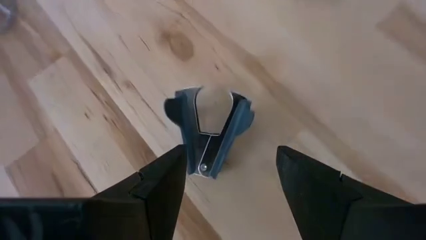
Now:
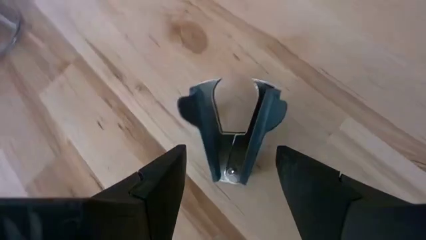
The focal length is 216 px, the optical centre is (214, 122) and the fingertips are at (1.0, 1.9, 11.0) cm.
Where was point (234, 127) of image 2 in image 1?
[209, 129]
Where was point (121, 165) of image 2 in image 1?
[104, 153]
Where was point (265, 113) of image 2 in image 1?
[236, 119]
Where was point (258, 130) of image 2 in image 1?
[230, 133]
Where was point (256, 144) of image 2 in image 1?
[227, 145]
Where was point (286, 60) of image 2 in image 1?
[258, 75]
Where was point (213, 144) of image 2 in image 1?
[192, 142]
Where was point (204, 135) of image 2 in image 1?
[185, 133]
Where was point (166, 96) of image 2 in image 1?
[151, 95]
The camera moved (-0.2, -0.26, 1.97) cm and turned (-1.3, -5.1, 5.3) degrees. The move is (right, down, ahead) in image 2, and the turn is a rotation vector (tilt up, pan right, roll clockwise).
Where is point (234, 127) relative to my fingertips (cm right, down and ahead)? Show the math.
Same point in image 1: (209, 129)
Lens distortion: small
Corrected for the turn = (209, 129) rotated by (1.3, 5.1, -5.3) degrees = (229, 124)
Disparity in x = 229 - 234 = -5 px, too small to triangulate
Depth ≈ 13.4 cm
Right of the camera = (x - centre x) * depth / focal length = (234 - 214) * 13.4 / 216 = 1.2 cm
Down from the camera = (y - centre y) * depth / focal length = (127 - 122) * 13.4 / 216 = 0.3 cm
From the fingertips = (right, down, depth) - fingertips = (1.2, 0.3, 13.4) - (1.0, 1.9, 11.0) = (0.2, -1.6, 2.4) cm
Would closing now pinch that exact spot? no
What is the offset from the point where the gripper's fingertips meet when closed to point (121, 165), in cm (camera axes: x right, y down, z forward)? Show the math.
Same point in image 1: (104, 153)
Lens distortion: small
Corrected for the turn = (104, 153) rotated by (1.3, 5.1, -5.3) degrees = (130, 156)
Disparity in x = 130 - 121 = 9 px, too small to triangulate
Depth ≈ 14.1 cm
Right of the camera = (x - centre x) * depth / focal length = (121 - 214) * 14.1 / 216 = -6.1 cm
Down from the camera = (y - centre y) * depth / focal length = (165 - 122) * 14.1 / 216 = 2.8 cm
From the fingertips = (right, down, depth) - fingertips = (-6.1, 2.8, 14.1) - (1.0, 1.9, 11.0) = (-7.1, 0.9, 3.1) cm
Would closing now pinch that exact spot? no
